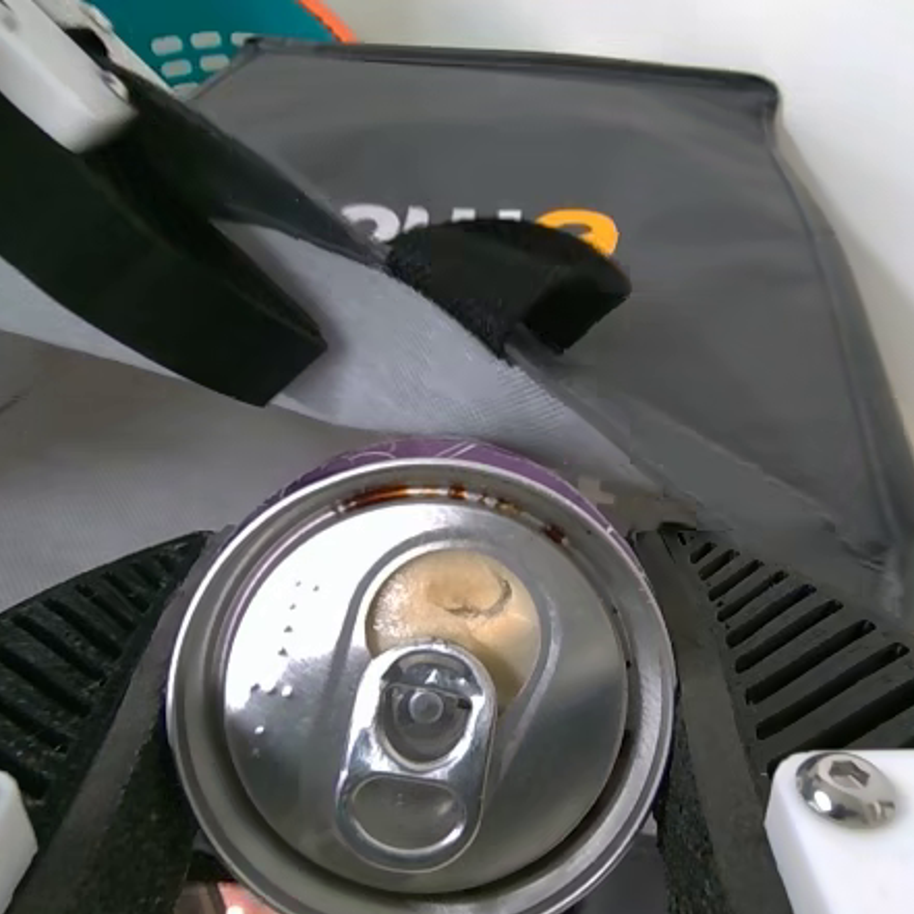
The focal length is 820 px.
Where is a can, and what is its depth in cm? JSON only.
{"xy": [421, 695], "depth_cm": 8.6}
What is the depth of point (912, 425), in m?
0.424
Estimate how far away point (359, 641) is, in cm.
8.9
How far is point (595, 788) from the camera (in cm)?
8.9
